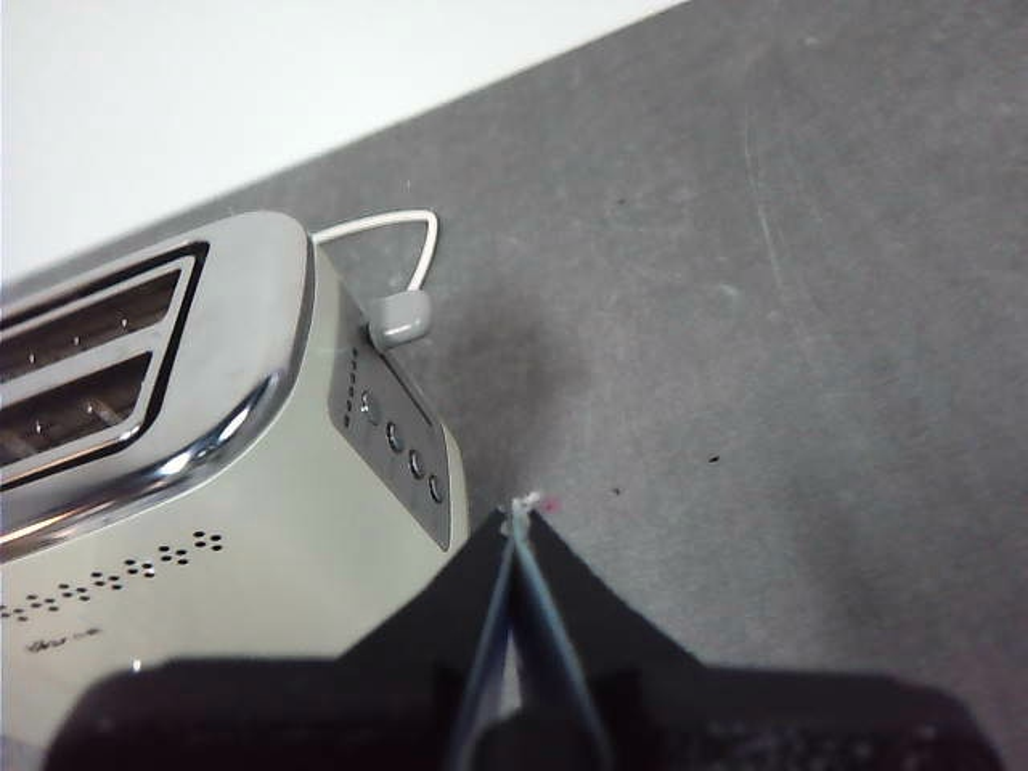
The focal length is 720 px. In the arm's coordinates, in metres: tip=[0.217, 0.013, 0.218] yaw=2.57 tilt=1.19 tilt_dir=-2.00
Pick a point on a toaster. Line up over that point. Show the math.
Toaster: pixel (233, 481)
Going straight down, the gripper lands: below the picture
Offset right in the picture: about -0.112 m
Offset up in the picture: about 0.066 m
Picture right, in the arm's axes = (cos(yaw), sin(yaw)) = (cos(2.57), sin(2.57)) = (-0.841, 0.541)
Picture up, in the arm's axes = (-sin(yaw), cos(yaw)) = (-0.541, -0.841)
Move = offset right * picture right + offset up * picture up = -0.112 * (-0.841, 0.541) + 0.066 * (-0.541, -0.841) = (0.058, -0.116) m
New position = tip + move = (0.217, 0.013) + (0.058, -0.116) = (0.275, -0.103) m
Distance to move = sqrt(0.058^2 + (-0.116)^2) = 0.130 m
Already lined up (within 0.02 m)? 0.130 >= 0.02, so no
